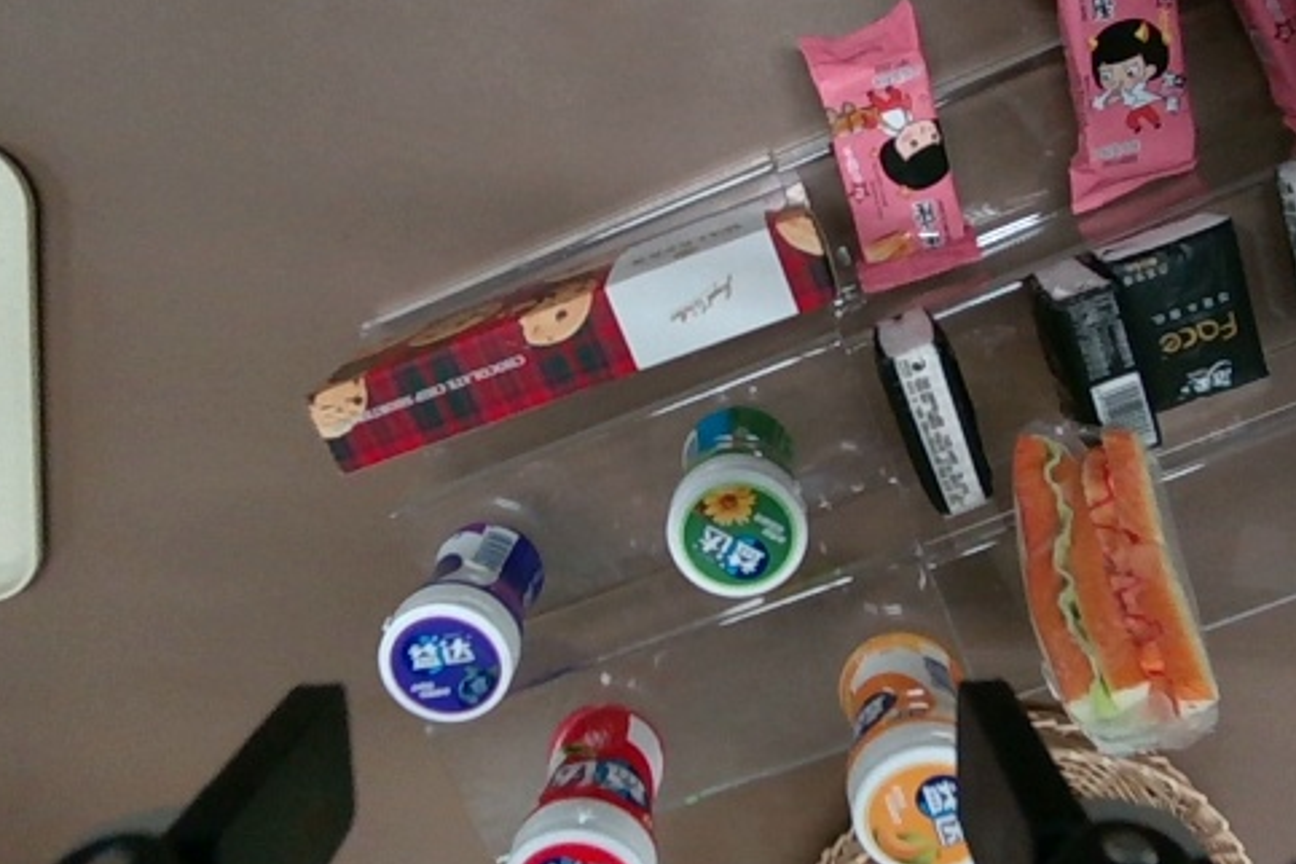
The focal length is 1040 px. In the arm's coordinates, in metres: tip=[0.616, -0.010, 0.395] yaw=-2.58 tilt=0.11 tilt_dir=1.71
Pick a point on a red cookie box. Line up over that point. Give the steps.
Red cookie box: pixel (744, 269)
Where the gripper would land: (738, 307)
Error right in the image ≈ 0.003 m
Error up in the image ≈ 0.016 m
Image right, in the arm's axes = (cos(yaw), sin(yaw)) = (cos(-2.58), sin(-2.58)) = (-0.846, -0.533)
Image up, in the arm's axes = (-sin(yaw), cos(yaw)) = (0.533, -0.846)
Move = error right · image right + error up · image up = 0.003 · (-0.846, -0.533) + 0.016 · (0.533, -0.846) = (0.006, -0.015) m
Goal = tip + move = (0.616, -0.010) + (0.006, -0.015) = (0.622, -0.025) m
Distance to move = √(0.006² + (-0.015)²) = 0.016 m
Lined up before moving (within 0.02 m)? 0.016 < 0.02, so yes
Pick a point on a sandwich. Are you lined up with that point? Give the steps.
Sandwich: pixel (1106, 597)
Where the gripper would land: (738, 307)
Error right in the image ≈ 0.125 m
Error up in the image ≈ -0.077 m
Image right, in the arm's axes = (cos(yaw), sin(yaw)) = (cos(-2.58), sin(-2.58)) = (-0.846, -0.533)
Image up, in the arm's axes = (-sin(yaw), cos(yaw)) = (0.533, -0.846)
Move = error right · image right + error up · image up = 0.125 · (-0.846, -0.533) + (-0.077) · (0.533, -0.846) = (-0.147, -0.001) m
Goal = tip + move = (0.616, -0.010) + (-0.147, -0.001) = (0.469, -0.011) m
Distance to move = √((-0.147)² + (-0.001)²) = 0.147 m
Lined up (within 0.02 m)? 0.147 ≥ 0.02, so no
